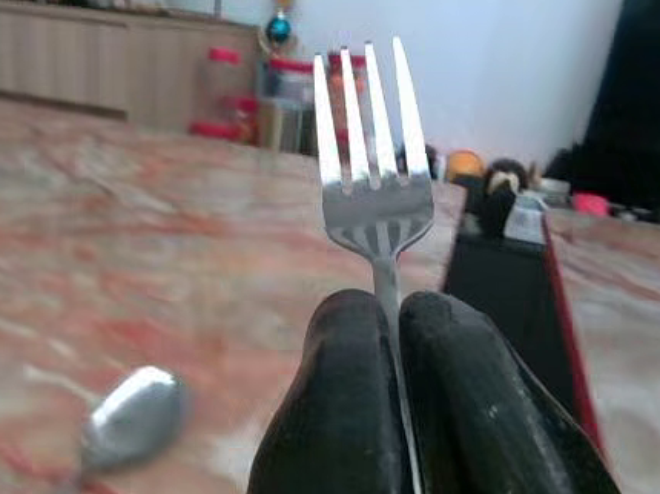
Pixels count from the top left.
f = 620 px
### the depth at point (x=346, y=240)? Round it.
Around 13 cm

### Between point (x=19, y=134) and point (x=175, y=438), what's the distance? Round it.
Around 70 cm

### How far back from the lens is point (x=212, y=387)? Round it.
Around 33 cm

